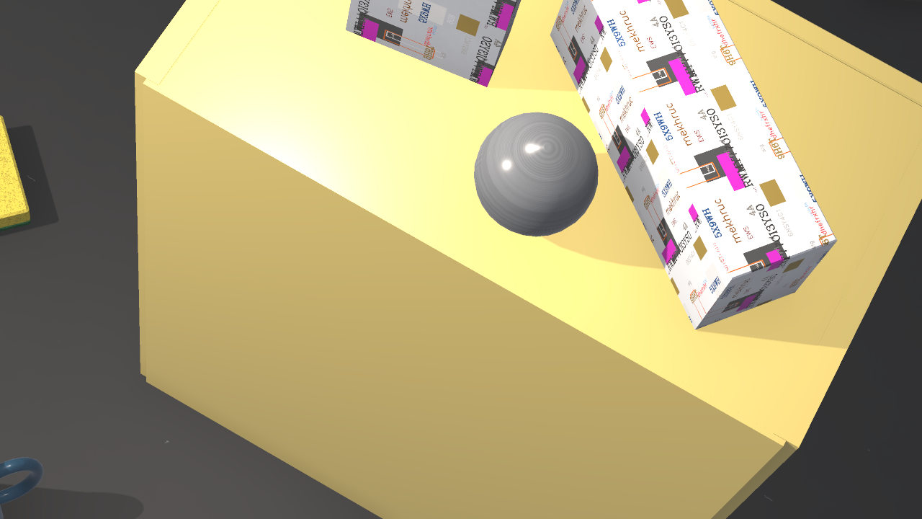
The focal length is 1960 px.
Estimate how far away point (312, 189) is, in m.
1.080
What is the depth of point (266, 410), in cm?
144.7
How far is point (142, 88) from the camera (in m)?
1.092
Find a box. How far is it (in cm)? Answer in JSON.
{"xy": [694, 151], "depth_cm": 102.4}
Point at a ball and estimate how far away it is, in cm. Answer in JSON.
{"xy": [536, 174], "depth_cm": 101.9}
